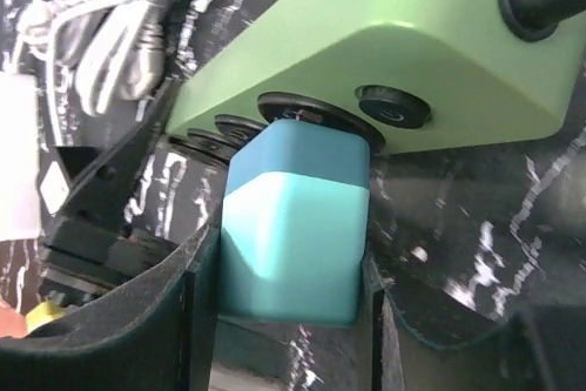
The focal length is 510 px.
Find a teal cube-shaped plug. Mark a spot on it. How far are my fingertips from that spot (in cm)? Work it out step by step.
Where the fingertips would meet: at (288, 237), depth ~ 14.9 cm
Teal cube-shaped plug: at (293, 224), depth ~ 12.2 cm
Forward = object depth - fingertip depth = 12.2 - 14.9 = -2.7 cm
Right of the fingertips ~ 0.2 cm
Down from the fingertips ~ -0.6 cm
Distance = sqrt(forward**2 + right**2 + down**2) = sqrt((-2.7)**2 + 0.2**2 + (-0.6)**2) = 2.8 cm
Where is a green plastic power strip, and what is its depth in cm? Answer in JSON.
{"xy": [404, 19], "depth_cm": 9.0}
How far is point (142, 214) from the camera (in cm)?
37.7
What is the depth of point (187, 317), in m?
0.11
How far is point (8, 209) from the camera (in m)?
0.47
